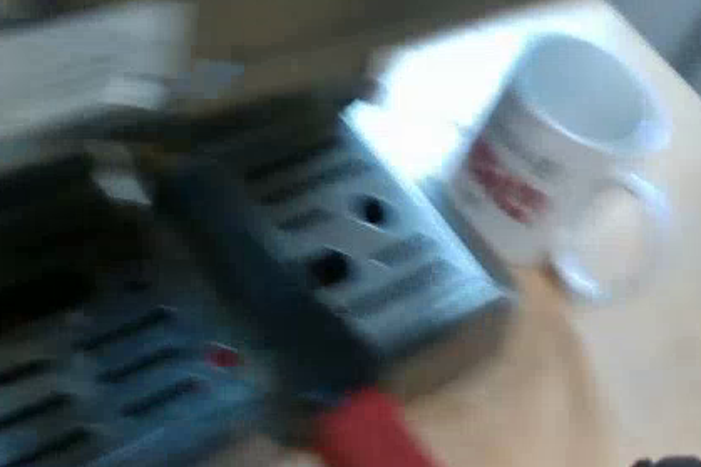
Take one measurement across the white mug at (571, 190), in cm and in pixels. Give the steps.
True size ~ 10.8 cm
Edge pixels: (530, 263), (637, 77)
Size in pixels = sqrt((637 - 530)**2 + (263 - 77)**2) = 215 px
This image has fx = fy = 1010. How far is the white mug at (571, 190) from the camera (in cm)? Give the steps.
Depth = focal length * true size / size in pixels = 1010 * 10.8 / 215 = 50.7 cm
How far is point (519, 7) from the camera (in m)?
0.284
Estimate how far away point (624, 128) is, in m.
0.522
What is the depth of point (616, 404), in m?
0.519
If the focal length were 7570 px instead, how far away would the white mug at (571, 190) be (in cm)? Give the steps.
Depth = focal length * true size / size in pixels = 7570 * 10.8 / 215 = 380.3 cm
